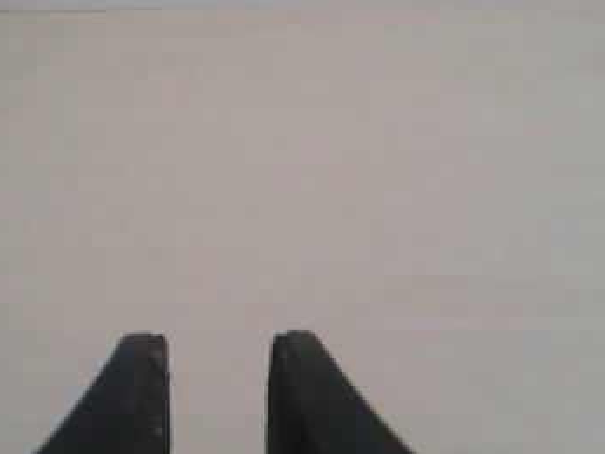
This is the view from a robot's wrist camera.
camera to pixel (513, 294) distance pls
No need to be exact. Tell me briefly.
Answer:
Around 41 centimetres.
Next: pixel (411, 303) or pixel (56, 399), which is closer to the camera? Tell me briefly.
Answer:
It looks like pixel (56, 399) is nearer.
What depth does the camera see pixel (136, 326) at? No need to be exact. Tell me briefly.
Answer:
Maybe 38 centimetres.
